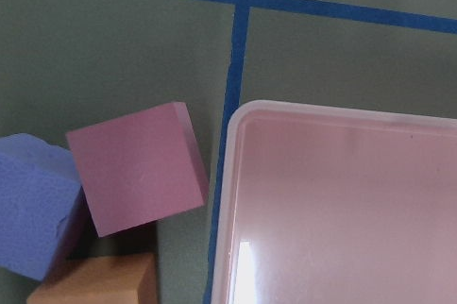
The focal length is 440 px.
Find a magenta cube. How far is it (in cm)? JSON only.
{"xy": [140, 165], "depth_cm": 23.6}
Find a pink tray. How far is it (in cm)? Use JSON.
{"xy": [383, 236], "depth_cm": 31.2}
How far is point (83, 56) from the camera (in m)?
0.285
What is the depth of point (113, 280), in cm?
25.7
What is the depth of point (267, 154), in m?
0.300
